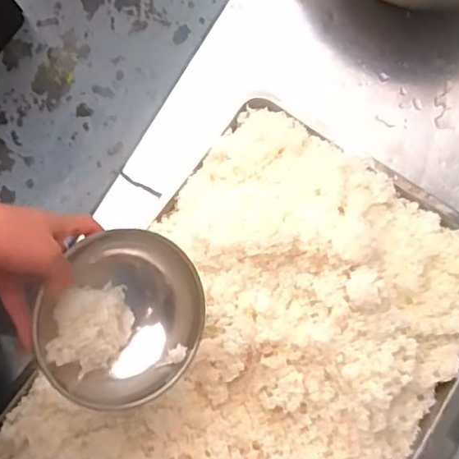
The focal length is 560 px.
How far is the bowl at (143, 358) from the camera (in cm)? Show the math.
Edges: (116, 229), (116, 410)
Physical size ~ 16.4 cm
Size in the image = 410 - 229 = 181 px
Depth = focal length * physical size / size in the image = 560 * 16.4 / 181 = 50.7 cm
